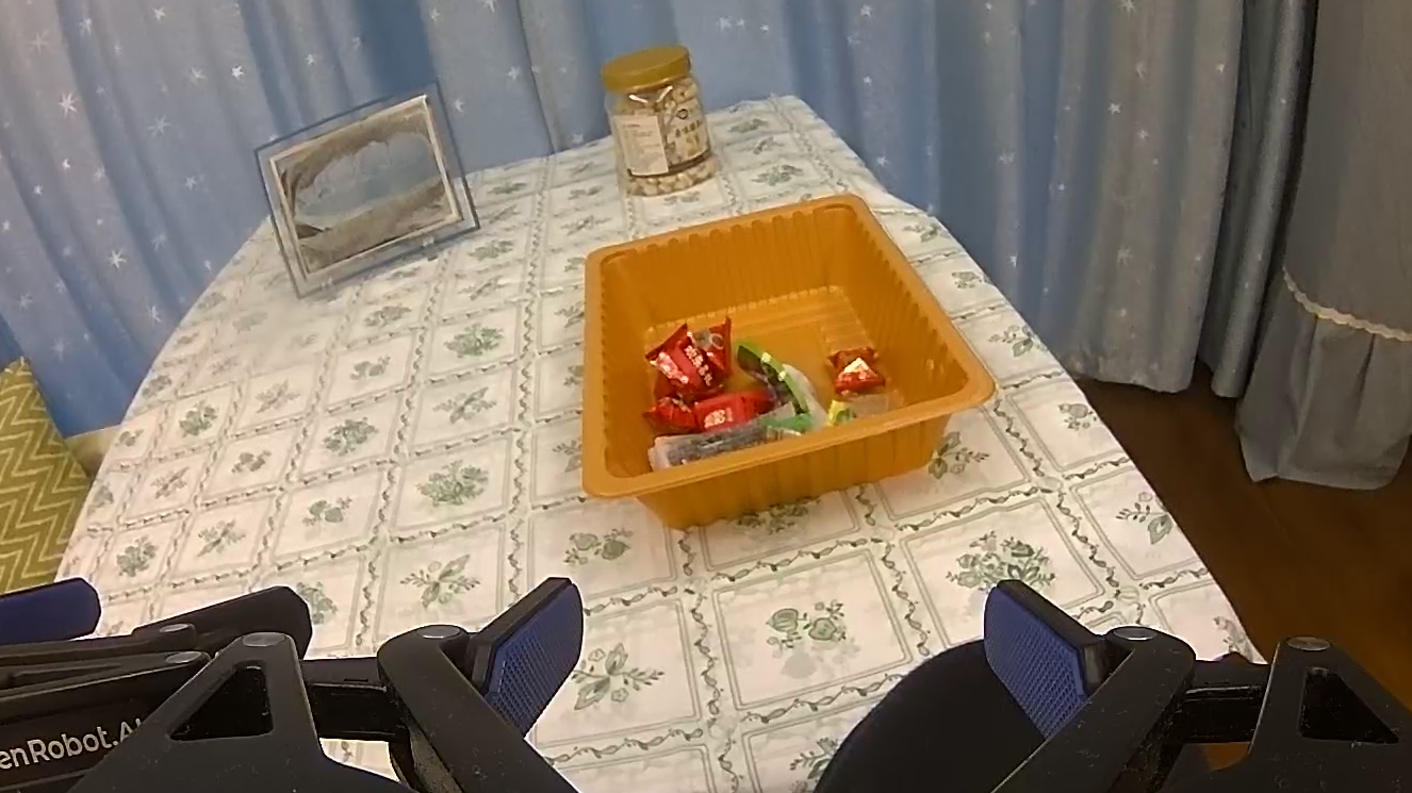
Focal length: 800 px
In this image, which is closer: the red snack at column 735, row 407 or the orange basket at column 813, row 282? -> red snack
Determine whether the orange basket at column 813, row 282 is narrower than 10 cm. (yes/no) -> no
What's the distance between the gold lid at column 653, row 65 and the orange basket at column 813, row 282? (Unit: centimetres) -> 31.6
